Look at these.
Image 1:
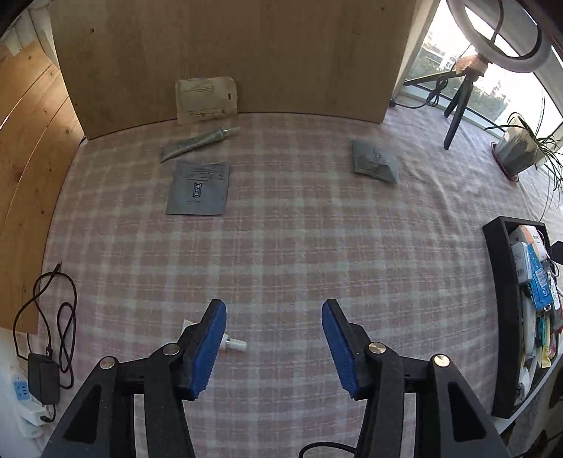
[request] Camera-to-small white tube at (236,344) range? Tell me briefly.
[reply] 18.4cm.
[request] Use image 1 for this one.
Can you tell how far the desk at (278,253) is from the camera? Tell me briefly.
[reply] I'd estimate 22.2cm.
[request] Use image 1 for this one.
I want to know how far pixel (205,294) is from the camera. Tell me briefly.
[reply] Approximately 20.0cm.
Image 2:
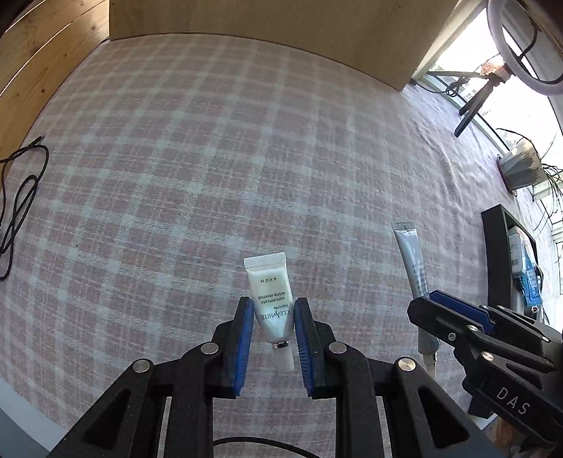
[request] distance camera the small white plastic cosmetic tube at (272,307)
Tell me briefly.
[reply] About 11.1cm.
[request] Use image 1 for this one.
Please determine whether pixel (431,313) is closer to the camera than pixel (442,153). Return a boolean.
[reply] True
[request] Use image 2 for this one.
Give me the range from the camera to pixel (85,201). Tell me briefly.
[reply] About 12.9cm.
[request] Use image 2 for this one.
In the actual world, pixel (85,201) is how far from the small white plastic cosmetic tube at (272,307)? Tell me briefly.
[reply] About 16.1cm apart.
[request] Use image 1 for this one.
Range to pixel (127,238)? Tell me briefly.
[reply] Close to 21.3cm.
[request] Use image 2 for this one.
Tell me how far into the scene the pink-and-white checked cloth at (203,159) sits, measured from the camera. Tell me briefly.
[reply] Maybe 15.9cm.
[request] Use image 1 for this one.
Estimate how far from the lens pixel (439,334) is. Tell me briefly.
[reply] About 19.9cm.
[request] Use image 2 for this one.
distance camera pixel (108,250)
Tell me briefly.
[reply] I'd say 12.6cm.
